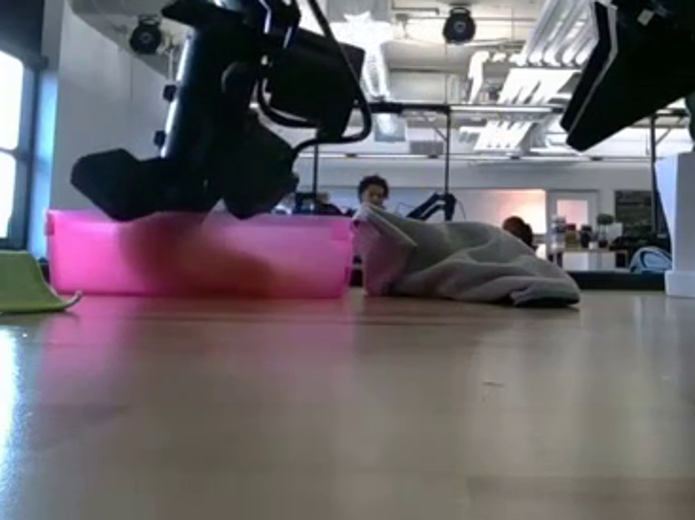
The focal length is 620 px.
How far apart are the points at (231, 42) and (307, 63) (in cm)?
5.5
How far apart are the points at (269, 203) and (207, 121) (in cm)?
7.7
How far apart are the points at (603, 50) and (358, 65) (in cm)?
19.9
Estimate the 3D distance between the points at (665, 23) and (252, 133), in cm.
34.7
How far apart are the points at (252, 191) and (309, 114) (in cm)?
7.3
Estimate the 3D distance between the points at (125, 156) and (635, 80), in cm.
36.0
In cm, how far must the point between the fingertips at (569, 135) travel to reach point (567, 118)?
1.8
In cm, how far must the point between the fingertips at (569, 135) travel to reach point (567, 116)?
1.9
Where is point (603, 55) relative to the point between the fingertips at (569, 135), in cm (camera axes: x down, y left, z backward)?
-4.6, -2.0, -0.2
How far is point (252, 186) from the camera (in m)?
0.462
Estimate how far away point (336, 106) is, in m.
0.469
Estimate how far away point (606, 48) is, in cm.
35.6
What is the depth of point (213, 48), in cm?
44.0
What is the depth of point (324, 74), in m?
0.463
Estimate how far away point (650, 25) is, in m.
0.279
